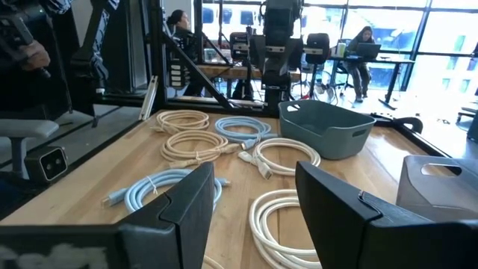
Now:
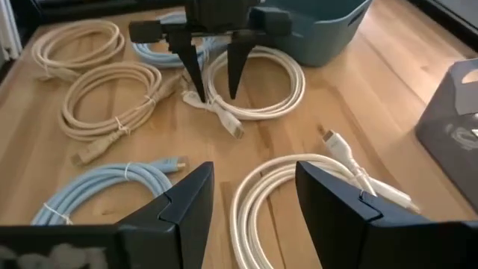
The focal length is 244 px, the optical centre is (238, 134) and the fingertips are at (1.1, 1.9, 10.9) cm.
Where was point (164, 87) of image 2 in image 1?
[228, 147]
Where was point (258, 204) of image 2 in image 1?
[269, 210]
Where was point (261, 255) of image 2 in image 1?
[270, 237]
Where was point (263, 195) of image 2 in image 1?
[274, 206]
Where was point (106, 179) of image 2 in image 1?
[181, 176]
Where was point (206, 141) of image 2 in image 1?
[246, 177]
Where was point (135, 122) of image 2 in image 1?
[207, 158]
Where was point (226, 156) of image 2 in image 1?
[257, 187]
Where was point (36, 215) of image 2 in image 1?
[133, 185]
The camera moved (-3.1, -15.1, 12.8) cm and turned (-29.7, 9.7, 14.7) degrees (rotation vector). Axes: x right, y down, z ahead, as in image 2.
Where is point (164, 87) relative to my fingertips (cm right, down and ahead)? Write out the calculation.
Match in image 1: (228, 147)
Lens distortion: small
With the camera's turn undone = (228, 147) rotated by (29.7, -9.7, -14.7) degrees = (168, 20)
Shift in y = 20 - 87 = -67 px
Pixels from centre = 20 - 134 = -114 px
Depth = (focal length · move down - pixels from centre · move ahead) / shift = (244 · (-15.1) - (-114) · 12.8) / (-67) = (-3684.4 - (-1459.2)) / (-67) = -2225.2 / (-67) = 33.2 cm
Right of the camera = (x - centre x) · depth / focal length = (164 - 238) · 33.2 / 244 = -10.1 cm
Down from the camera = (y - centre y) · depth / focal length = (87 - 134) · 33.2 / 244 = -6.4 cm
Offset = (right, down, depth) - fingertips = (-10.1, -6.4, 33.2) - (1.1, 1.9, 10.9) = (-11.2, -8.3, 22.3) cm
Between the fingers? no
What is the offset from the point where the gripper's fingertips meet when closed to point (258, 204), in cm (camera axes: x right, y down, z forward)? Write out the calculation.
Match in image 1: (269, 210)
Lens distortion: small
With the camera's turn undone = (269, 210) rotated by (29.7, -9.7, -14.7) degrees = (228, 77)
Shift in y = 77 - 204 = -127 px
Pixels from centre = 77 - 134 = -57 px
Depth = (focal length · move down - pixels from centre · move ahead) / shift = (244 · (-15.1) - (-57) · 12.8) / (-127) = (-3684.4 - (-729.6)) / (-127) = -2954.8 / (-127) = 23.3 cm
Right of the camera = (x - centre x) · depth / focal length = (258 - 238) · 23.3 / 244 = 1.9 cm
Down from the camera = (y - centre y) · depth / focal length = (204 - 134) · 23.3 / 244 = 6.7 cm
Offset = (right, down, depth) - fingertips = (1.9, 6.7, 23.3) - (1.1, 1.9, 10.9) = (0.8, 4.8, 12.4) cm
Between the fingers? no
